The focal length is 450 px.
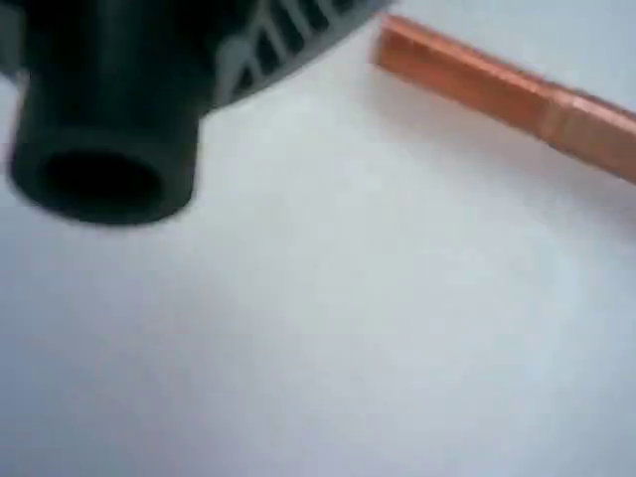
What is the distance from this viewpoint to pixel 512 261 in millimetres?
156

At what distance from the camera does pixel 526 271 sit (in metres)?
0.158

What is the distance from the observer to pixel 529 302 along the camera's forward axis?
163 millimetres

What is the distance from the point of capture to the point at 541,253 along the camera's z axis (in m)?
0.155

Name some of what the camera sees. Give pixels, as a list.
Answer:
- black sleeve (98, 173)
- copper bolt (498, 84)

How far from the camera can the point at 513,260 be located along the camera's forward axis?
6.15 inches

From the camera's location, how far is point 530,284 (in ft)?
0.525
